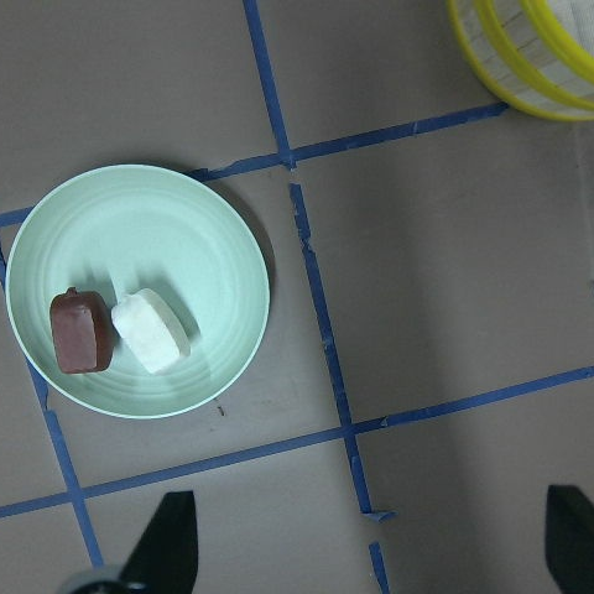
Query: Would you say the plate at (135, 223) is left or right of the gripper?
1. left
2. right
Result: 1. left
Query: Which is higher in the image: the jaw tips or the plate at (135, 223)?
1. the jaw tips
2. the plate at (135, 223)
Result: 2. the plate at (135, 223)
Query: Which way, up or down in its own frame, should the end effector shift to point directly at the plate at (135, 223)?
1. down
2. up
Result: 2. up
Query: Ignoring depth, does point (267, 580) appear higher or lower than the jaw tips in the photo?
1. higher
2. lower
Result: 2. lower
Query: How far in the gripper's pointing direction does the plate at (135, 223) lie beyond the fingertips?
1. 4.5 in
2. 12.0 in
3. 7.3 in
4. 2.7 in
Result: 2. 12.0 in
